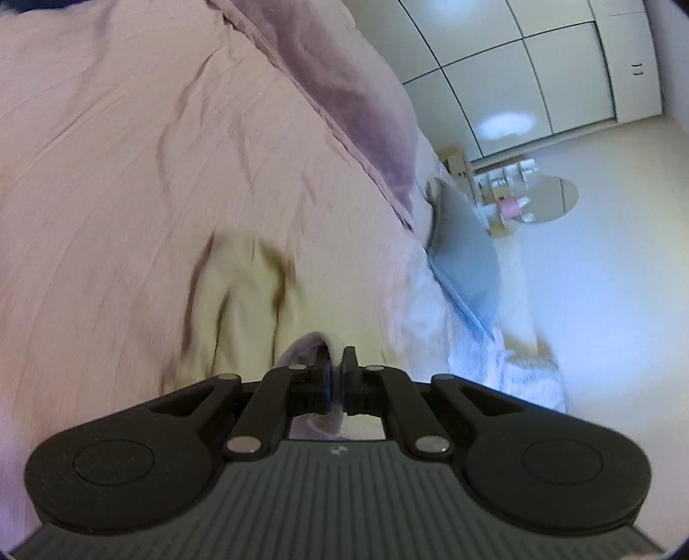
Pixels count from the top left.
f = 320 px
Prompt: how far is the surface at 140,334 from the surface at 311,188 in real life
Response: Roughly 35 cm.

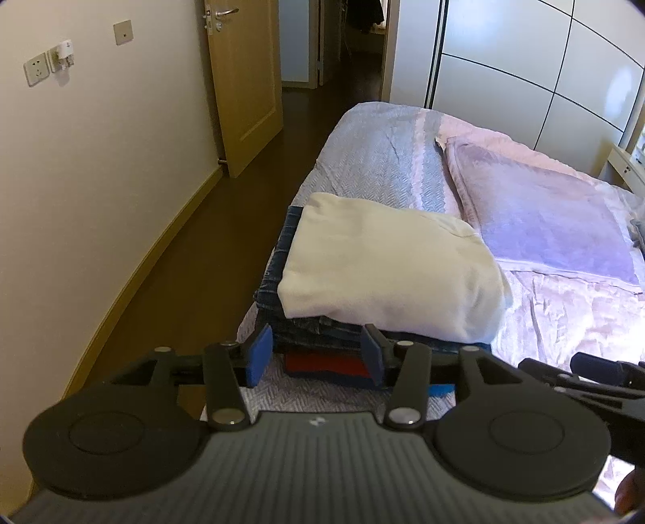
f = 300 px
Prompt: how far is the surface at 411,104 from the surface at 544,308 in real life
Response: Roughly 169 cm.

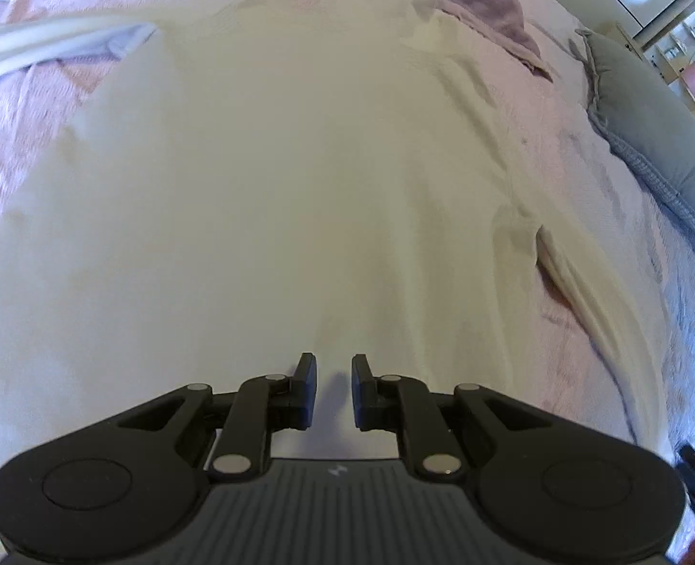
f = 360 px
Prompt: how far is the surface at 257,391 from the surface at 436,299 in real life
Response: Roughly 15 cm.

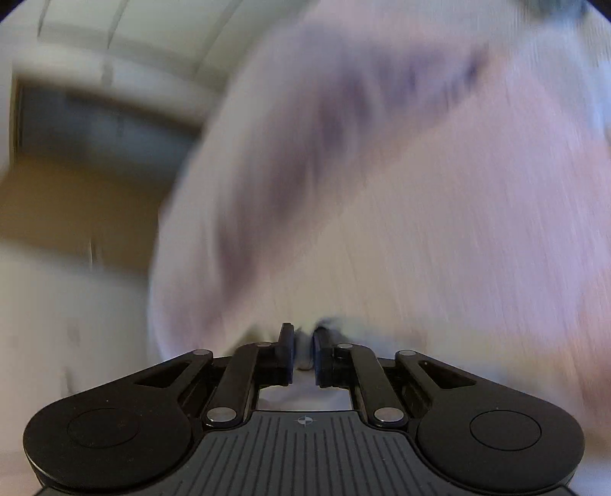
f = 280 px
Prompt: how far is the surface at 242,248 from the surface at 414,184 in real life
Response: Roughly 24 cm.

